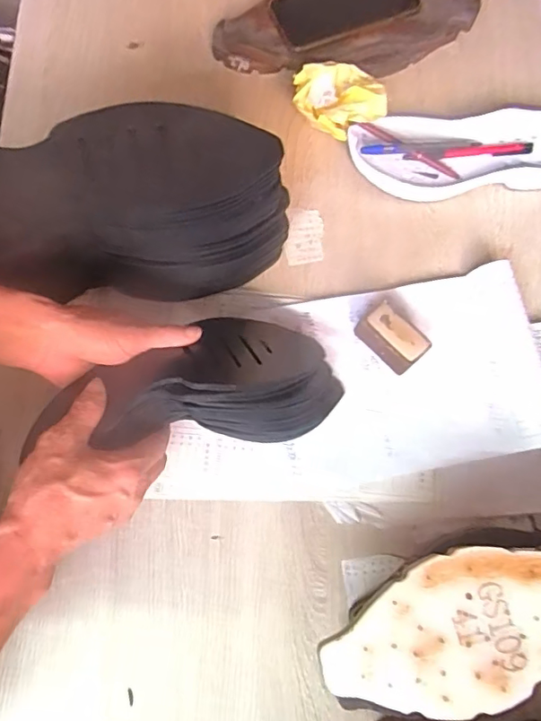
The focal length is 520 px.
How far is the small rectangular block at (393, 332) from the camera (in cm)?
52.8
